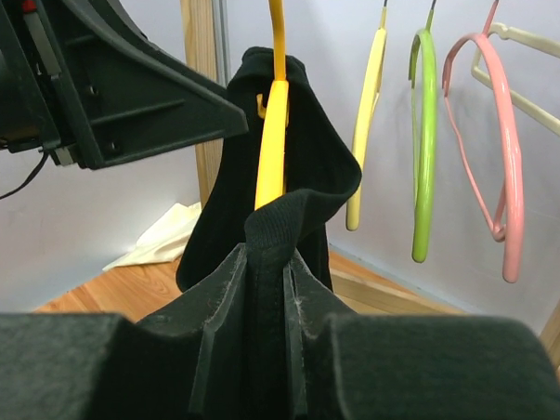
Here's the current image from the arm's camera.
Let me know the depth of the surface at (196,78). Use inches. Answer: 7.9
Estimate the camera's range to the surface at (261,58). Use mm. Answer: 215
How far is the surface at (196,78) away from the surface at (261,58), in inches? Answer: 1.7
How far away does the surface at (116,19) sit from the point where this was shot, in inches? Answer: 7.5
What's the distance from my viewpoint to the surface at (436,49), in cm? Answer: 55.6
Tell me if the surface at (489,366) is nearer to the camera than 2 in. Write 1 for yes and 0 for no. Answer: 1
